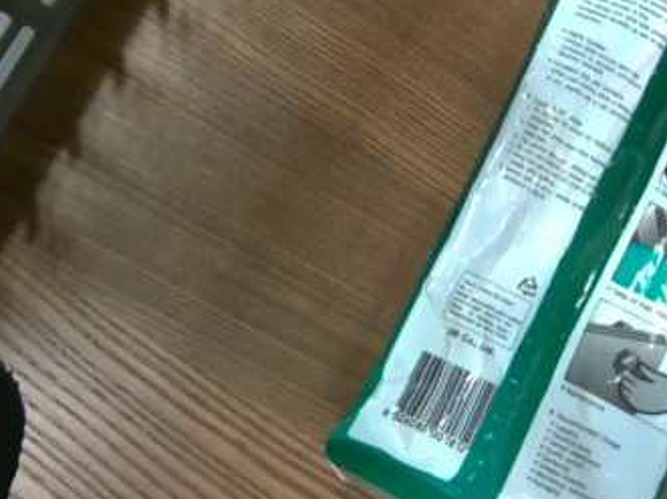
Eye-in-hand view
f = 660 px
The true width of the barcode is 0.035 metres.
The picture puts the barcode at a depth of 0.268 metres.
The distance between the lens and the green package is 0.270 metres.
